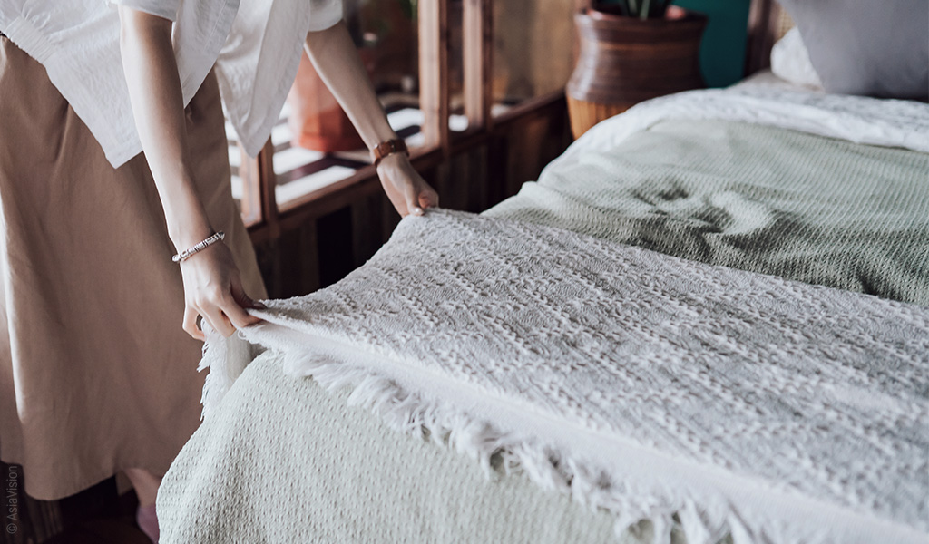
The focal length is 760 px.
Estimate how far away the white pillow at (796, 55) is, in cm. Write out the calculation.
Opposite edges: (792, 27), (819, 89)
Actual span ≈ 16.9 cm
Span in pixels = √((819 − 792)² + (89 − 27)²) = 68 px
Distance = focal length × actual span ÷ span in pixels = 760 × 16.9 ÷ 68 = 188.9 cm
